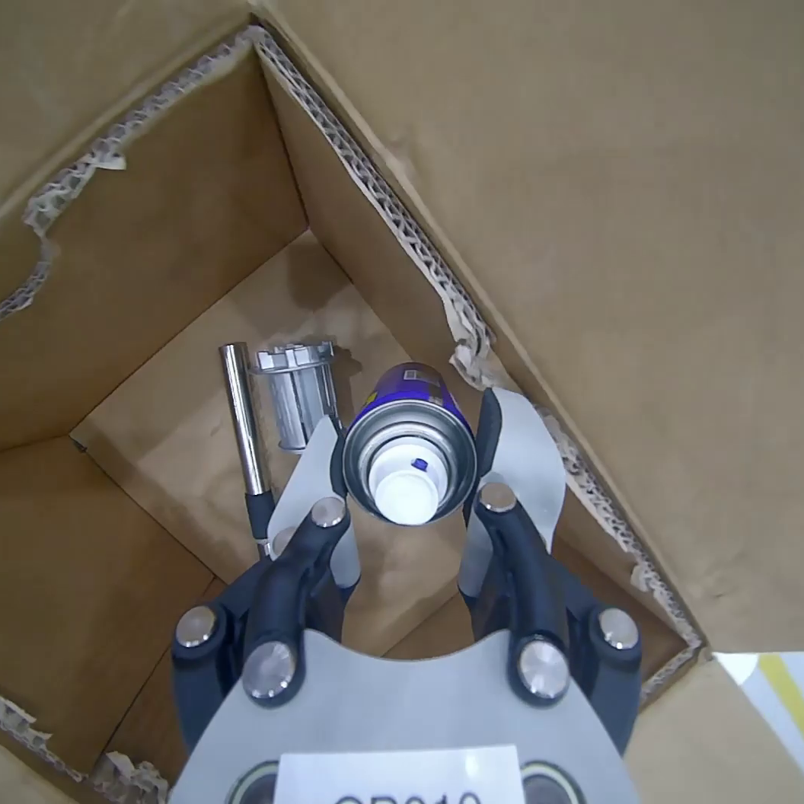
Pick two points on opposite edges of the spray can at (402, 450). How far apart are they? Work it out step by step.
Physical span ≈ 3.8 cm
Endpoints: (345, 483), (463, 416)
Span in pixels = √((463 − 345)² + (483 − 416)²) = 136 px
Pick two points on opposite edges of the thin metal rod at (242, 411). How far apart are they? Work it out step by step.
Physical span ≈ 10.3 cm
Endpoints: (231, 344), (257, 494)
Span in pixels = √((257 − 231)² + (494 − 344)²) = 152 px
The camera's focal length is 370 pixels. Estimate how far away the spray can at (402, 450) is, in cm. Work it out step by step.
Distance from the camera = focal length × physical span / span in pixels = 370 × 3.8 / 136 = 10.3 cm
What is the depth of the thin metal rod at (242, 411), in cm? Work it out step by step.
Distance from the camera = focal length × physical span / span in pixels = 370 × 10.3 / 152 = 25.1 cm
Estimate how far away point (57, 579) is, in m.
0.18
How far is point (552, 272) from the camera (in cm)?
10.2
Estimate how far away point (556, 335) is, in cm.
11.3
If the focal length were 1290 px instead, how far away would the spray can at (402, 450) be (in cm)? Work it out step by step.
Distance from the camera = focal length × physical span / span in pixels = 1290 × 3.8 / 136 = 36.0 cm
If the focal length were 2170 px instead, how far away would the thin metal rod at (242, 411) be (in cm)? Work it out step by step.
Distance from the camera = focal length × physical span / span in pixels = 2170 × 10.3 / 152 = 147.0 cm
